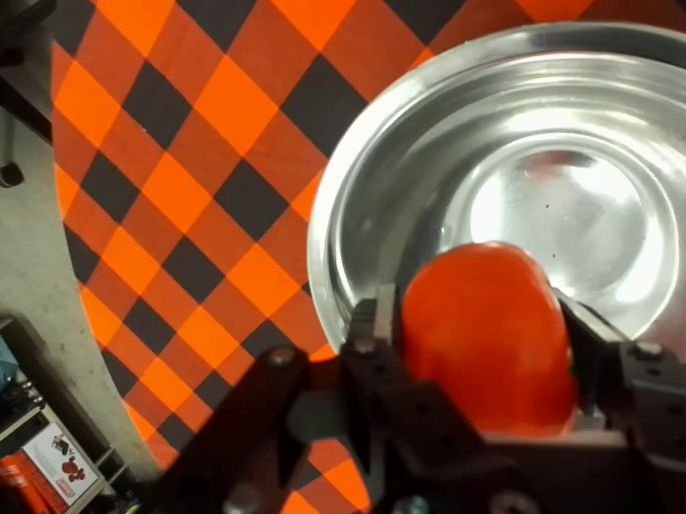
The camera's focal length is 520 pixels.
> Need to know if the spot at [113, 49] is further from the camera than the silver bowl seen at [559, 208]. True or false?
True
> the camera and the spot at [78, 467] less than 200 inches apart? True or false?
True
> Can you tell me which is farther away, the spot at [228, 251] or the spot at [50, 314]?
The spot at [50, 314].
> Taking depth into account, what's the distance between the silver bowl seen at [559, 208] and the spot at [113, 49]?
They're about 10.8 inches apart.
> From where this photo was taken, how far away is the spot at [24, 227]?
Approximately 67.1 inches.
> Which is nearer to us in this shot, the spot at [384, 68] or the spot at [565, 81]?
The closer one is the spot at [565, 81].
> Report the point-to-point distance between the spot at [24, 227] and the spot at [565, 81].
My estimate is 73.2 inches.
